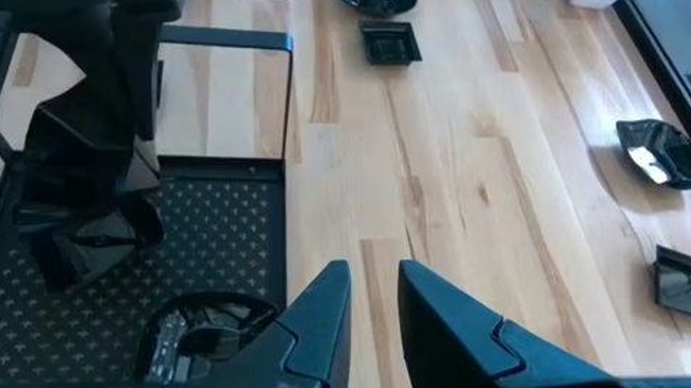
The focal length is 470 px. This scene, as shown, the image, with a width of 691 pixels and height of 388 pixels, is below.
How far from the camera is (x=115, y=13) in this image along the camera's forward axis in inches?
8.07

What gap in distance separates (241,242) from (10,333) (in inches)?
6.86

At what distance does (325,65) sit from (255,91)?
0.277 feet

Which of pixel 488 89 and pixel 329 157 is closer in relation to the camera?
pixel 329 157

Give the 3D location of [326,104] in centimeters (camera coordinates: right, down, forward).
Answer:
(-1.9, -9.1, 48.5)

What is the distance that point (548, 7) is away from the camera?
2.077 ft

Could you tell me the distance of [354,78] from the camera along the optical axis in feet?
1.674

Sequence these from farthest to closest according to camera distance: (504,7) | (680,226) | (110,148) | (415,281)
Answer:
1. (504,7)
2. (680,226)
3. (110,148)
4. (415,281)

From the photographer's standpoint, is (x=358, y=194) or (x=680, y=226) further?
(x=680, y=226)

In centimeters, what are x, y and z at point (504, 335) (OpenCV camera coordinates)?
(2.4, 2.1, 7.1)

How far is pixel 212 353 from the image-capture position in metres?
0.327

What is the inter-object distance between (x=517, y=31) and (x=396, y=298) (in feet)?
1.313

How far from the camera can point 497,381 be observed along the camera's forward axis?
60mm

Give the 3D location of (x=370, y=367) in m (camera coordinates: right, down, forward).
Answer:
(0.019, 0.132, 0.356)

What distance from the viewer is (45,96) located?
0.437 m

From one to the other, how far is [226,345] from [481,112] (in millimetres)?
355

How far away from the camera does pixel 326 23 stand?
1.803ft

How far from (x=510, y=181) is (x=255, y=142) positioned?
9.95 inches

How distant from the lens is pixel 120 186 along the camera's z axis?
274 millimetres

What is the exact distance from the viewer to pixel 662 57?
59.0cm

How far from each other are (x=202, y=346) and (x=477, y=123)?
35.0cm

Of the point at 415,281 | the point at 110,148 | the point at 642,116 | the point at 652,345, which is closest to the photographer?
the point at 415,281

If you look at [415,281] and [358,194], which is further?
[358,194]
